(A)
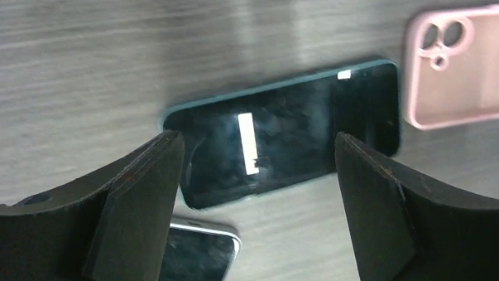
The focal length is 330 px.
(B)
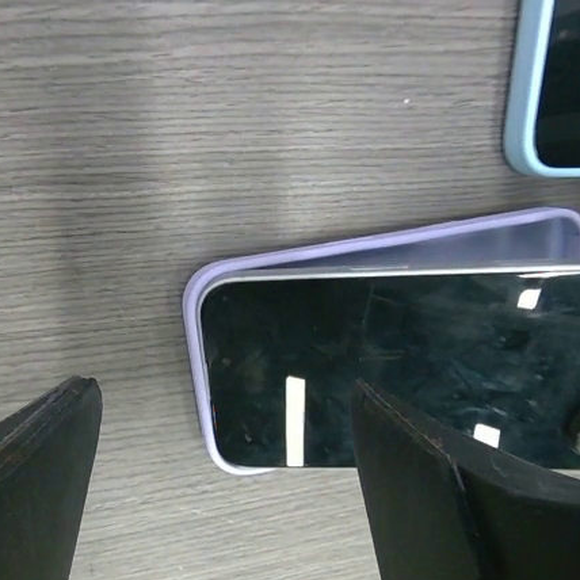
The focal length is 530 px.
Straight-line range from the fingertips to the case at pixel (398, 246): 3.4 in.
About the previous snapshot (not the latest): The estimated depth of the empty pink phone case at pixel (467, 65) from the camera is 8.6 in.
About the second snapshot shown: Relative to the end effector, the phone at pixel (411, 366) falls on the right.
